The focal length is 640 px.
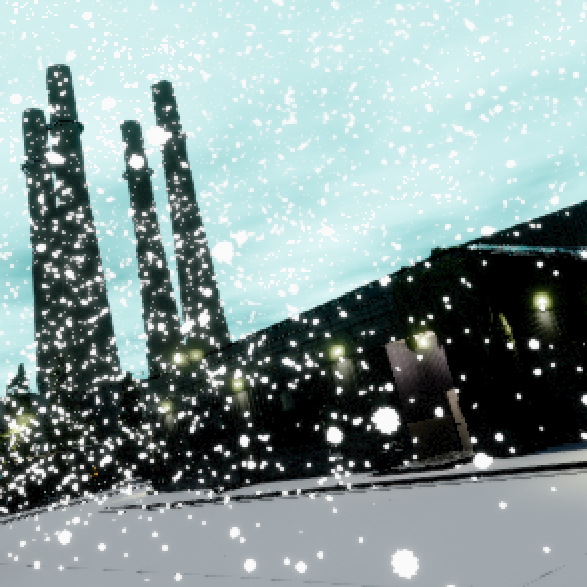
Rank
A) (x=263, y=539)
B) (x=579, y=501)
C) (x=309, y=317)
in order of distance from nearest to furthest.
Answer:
(x=579, y=501) → (x=263, y=539) → (x=309, y=317)

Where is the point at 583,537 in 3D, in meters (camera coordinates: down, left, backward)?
(4.13, -4.95, -12.39)

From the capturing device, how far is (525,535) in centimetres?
1341

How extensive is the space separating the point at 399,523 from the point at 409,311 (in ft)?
40.6

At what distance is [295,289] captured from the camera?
6.69 meters

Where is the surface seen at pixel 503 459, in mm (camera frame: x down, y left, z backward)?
(5717, -7309, -24737)

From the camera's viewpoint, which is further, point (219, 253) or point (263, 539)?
point (263, 539)

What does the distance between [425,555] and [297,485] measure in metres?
18.2

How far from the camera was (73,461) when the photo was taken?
70.7 metres

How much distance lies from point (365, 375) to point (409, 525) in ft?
46.0

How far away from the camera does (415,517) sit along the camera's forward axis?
1783cm

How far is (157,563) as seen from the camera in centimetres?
1847

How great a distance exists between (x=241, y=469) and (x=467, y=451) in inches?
584

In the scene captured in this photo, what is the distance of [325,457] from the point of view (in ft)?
109

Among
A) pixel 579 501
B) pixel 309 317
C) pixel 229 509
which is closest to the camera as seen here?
pixel 579 501

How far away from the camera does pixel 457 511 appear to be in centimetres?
1752

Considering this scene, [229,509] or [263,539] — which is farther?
[229,509]

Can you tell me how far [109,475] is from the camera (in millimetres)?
72032

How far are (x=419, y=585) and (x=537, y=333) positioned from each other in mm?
19921

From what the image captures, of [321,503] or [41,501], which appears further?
[41,501]

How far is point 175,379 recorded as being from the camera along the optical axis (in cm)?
4503

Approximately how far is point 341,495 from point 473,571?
14912 mm

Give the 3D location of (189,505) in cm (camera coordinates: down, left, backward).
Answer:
(1075, 563, -3444)
